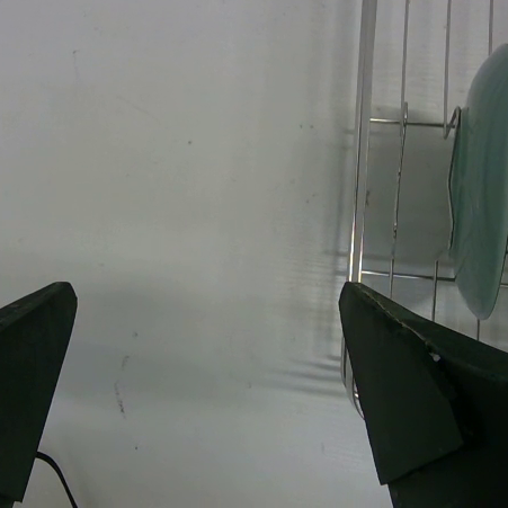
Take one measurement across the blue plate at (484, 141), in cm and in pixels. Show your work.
Actual size ~ 12.6 cm
Edges: (471, 310), (492, 53)
Size in pixels = sqrt((492 - 471)**2 + (310 - 53)**2) = 258 px
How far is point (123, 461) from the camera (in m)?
0.324
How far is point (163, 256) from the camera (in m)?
0.336
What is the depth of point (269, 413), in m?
0.319
